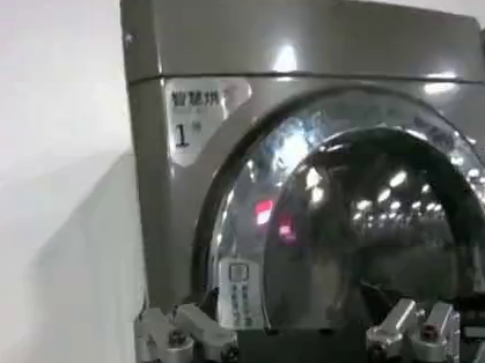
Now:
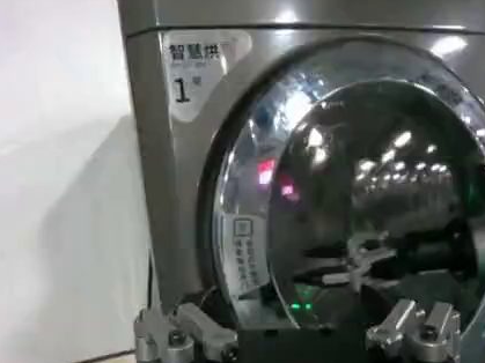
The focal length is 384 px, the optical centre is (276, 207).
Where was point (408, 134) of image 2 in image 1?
[402, 175]
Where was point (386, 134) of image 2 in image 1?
[381, 176]
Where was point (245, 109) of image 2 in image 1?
[244, 152]
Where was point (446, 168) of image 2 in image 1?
[440, 207]
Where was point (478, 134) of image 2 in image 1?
[470, 175]
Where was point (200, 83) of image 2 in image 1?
[200, 129]
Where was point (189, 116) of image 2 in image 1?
[188, 159]
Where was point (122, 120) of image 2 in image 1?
[122, 156]
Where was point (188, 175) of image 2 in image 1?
[185, 217]
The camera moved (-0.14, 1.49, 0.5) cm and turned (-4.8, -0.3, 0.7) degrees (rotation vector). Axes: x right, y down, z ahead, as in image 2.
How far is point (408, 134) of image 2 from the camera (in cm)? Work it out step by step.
Same point in image 1: (402, 175)
Lens distortion: small
Without the rotation = (402, 175) rotated by (4.8, 0.3, -0.7) degrees = (405, 141)
Disparity in y = 141 - 134 = 7 px, too small to triangulate
Depth by eye ≈ 61.8 cm
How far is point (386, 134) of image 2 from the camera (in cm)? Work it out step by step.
Same point in image 1: (381, 176)
Lens distortion: small
Without the rotation = (381, 176) rotated by (4.8, 0.3, -0.7) degrees = (384, 142)
Disparity in y = 142 - 134 = 8 px, too small to triangulate
Depth by eye ≈ 60.5 cm
